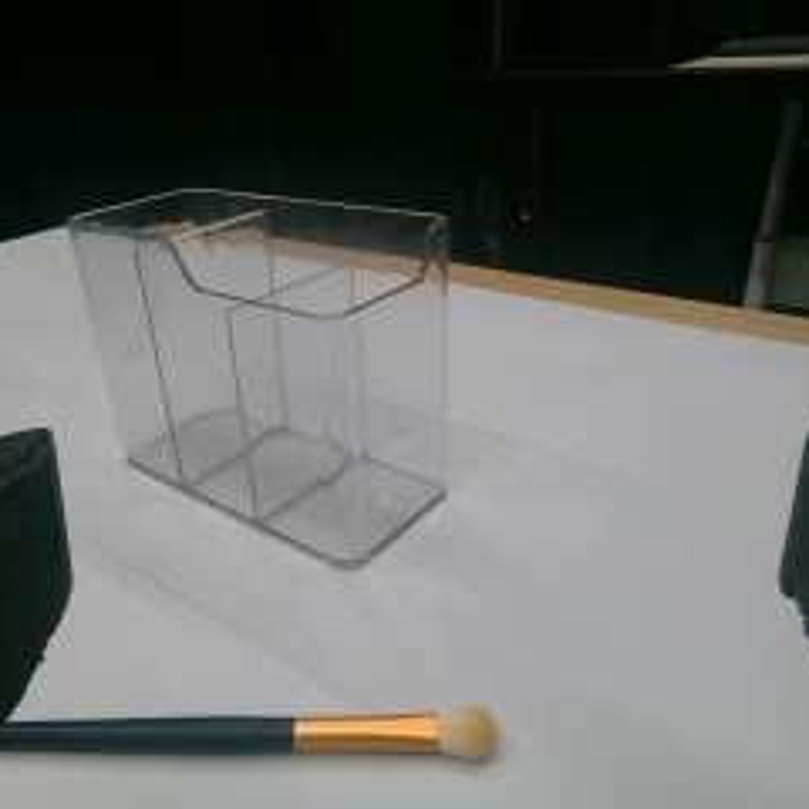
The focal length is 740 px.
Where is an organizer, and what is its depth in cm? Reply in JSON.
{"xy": [210, 328], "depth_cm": 22.8}
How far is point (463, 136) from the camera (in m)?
1.952
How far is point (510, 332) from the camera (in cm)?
41.3
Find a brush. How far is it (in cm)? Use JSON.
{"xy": [453, 733], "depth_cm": 17.0}
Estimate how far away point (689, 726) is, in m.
0.176
